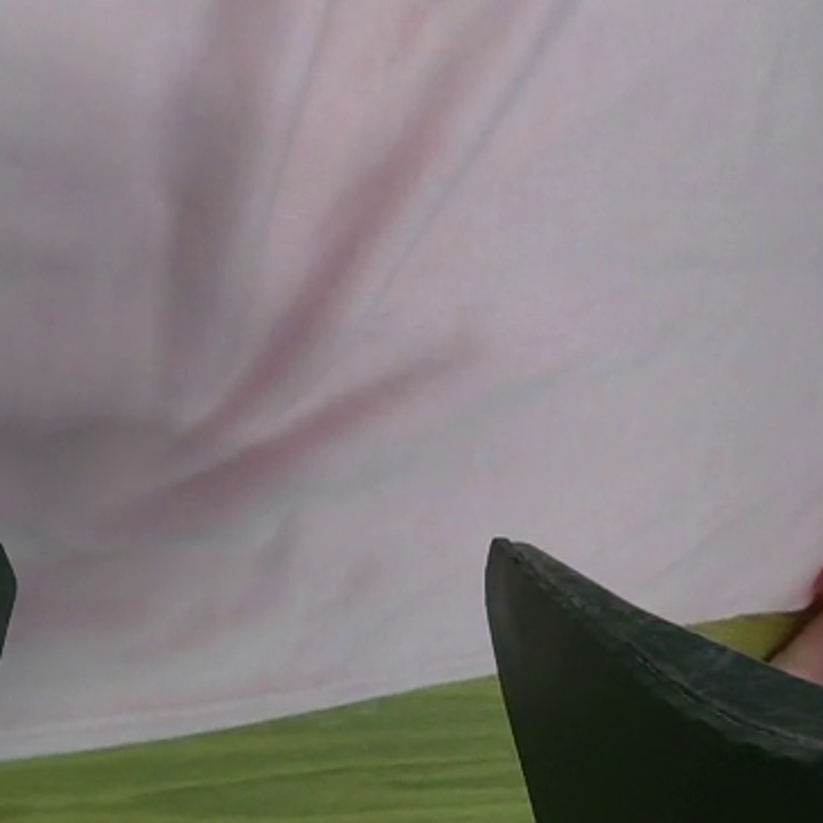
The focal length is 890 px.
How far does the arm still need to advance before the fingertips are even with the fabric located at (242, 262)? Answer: 5.8 centimetres
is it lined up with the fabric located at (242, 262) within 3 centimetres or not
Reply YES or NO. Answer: YES
